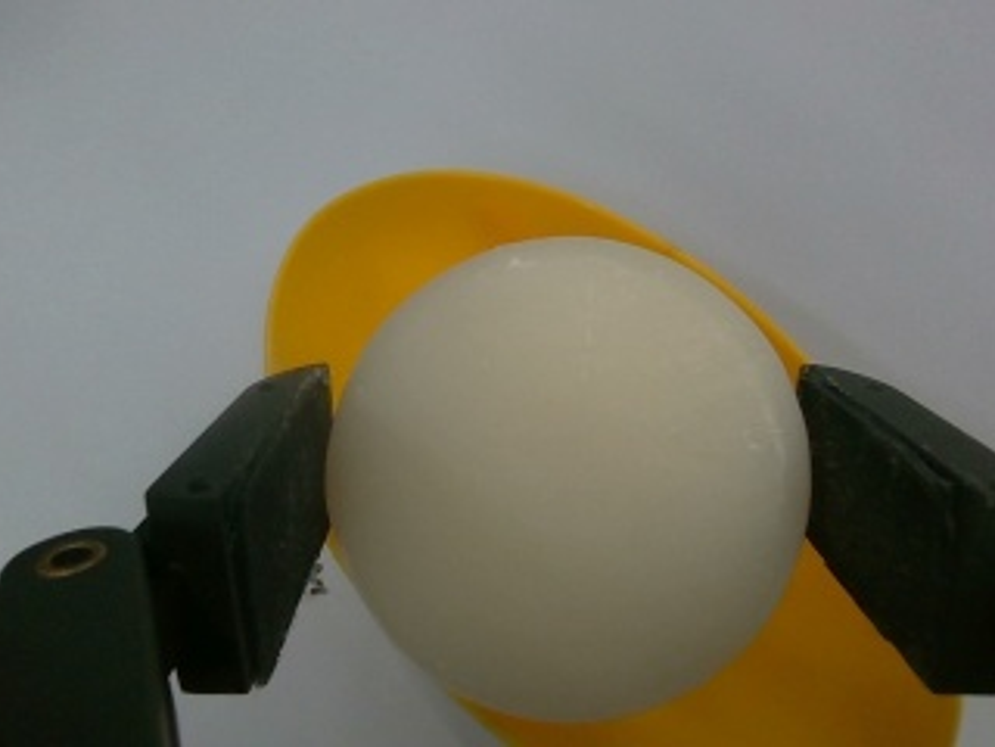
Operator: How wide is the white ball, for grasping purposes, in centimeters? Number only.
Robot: 6.0
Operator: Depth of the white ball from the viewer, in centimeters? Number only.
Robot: 7.8
